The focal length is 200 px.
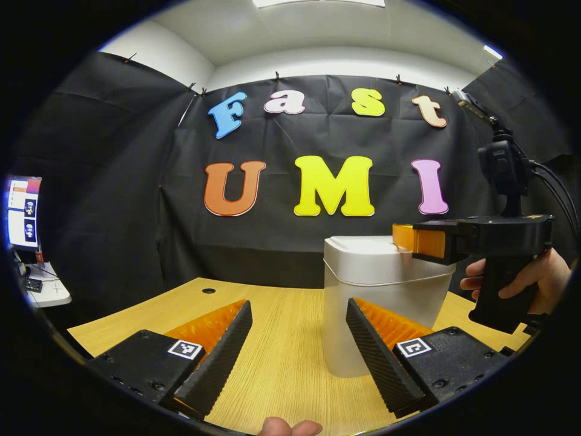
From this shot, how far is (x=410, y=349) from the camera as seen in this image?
0.057 metres

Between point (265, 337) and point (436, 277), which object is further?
point (265, 337)

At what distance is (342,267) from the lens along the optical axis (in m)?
0.212

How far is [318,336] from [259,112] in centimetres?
107.0

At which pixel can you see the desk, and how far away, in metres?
(279, 357), 0.292 metres

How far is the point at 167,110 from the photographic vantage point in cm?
72.1

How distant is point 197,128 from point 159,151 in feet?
0.838

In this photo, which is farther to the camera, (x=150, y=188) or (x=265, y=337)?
(x=150, y=188)

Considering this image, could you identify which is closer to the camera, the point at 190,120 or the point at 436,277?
the point at 436,277

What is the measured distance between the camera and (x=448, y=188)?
0.658 meters

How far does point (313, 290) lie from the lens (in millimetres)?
689

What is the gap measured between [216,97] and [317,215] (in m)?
1.003

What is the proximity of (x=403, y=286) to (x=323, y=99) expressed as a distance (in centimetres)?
100.4

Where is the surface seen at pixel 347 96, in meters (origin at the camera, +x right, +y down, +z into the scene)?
(0.285, -0.721, 0.787)

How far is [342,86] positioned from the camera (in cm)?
79.6

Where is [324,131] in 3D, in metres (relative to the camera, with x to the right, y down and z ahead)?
(0.151, -0.453, 0.794)

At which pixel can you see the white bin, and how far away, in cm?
(382, 290), 18.7 cm

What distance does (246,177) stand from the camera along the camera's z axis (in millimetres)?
818

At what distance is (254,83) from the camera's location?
0.876 m
